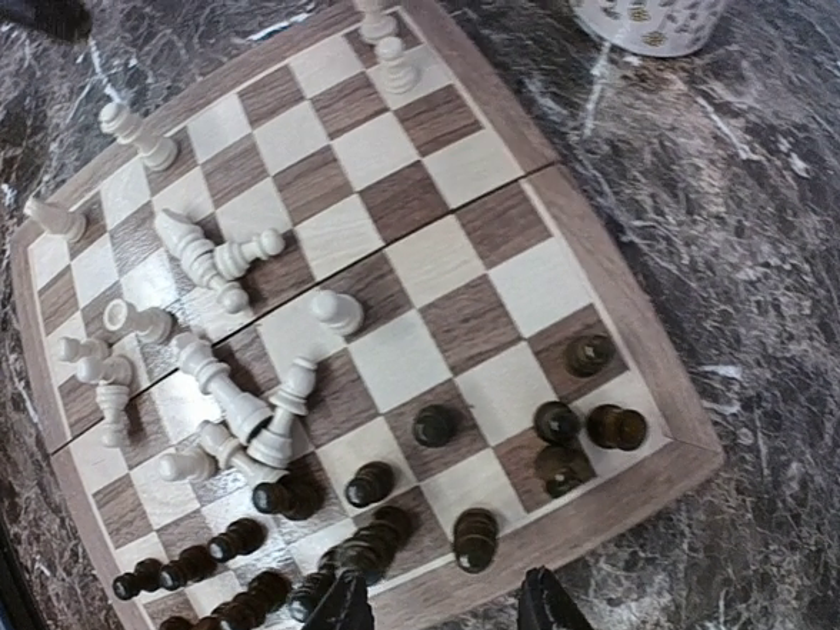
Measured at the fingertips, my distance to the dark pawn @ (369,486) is 7 cm.
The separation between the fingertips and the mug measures 25 cm.
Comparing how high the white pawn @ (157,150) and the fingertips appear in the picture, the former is higher.
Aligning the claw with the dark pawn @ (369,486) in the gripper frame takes 3 cm to the left and 2 cm down.
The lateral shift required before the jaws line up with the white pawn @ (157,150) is 14 cm to the left.
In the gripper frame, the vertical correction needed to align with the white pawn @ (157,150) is 9 cm up.
